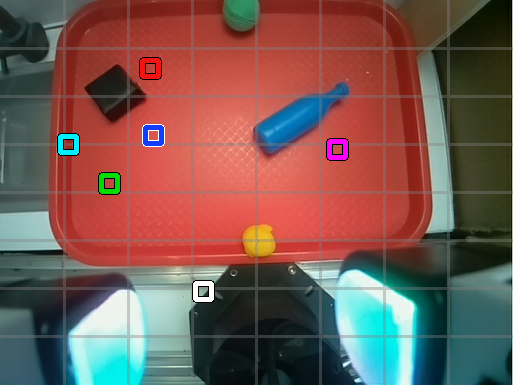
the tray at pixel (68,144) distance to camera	11.0 in
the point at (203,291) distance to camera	11.0 in
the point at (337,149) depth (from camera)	11.6 in
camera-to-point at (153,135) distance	11.3 in
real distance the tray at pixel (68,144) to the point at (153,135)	3.7 in
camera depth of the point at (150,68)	11.4 in
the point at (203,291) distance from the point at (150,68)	9.9 in
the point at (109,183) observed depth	11.0 in
